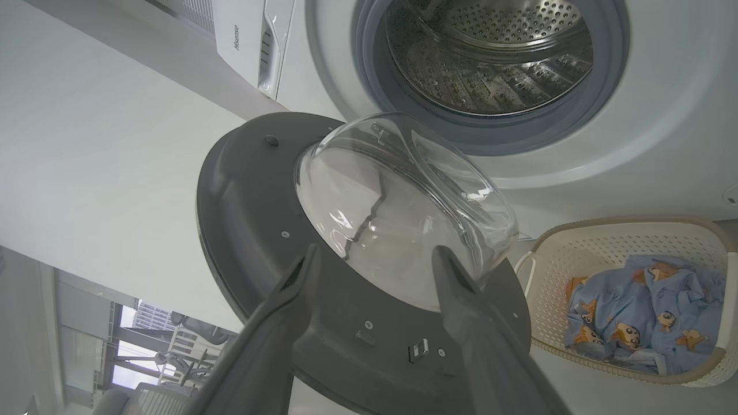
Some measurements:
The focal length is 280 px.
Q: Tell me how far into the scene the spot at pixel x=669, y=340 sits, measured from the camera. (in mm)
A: 351 mm
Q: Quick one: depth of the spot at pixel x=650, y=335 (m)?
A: 0.378 m
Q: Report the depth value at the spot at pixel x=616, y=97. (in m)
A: 0.307 m
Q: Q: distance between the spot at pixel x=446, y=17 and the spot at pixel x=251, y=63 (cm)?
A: 40.9 cm
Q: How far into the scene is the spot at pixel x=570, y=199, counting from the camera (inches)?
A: 18.9 in
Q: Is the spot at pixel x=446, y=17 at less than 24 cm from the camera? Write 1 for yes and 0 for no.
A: 0
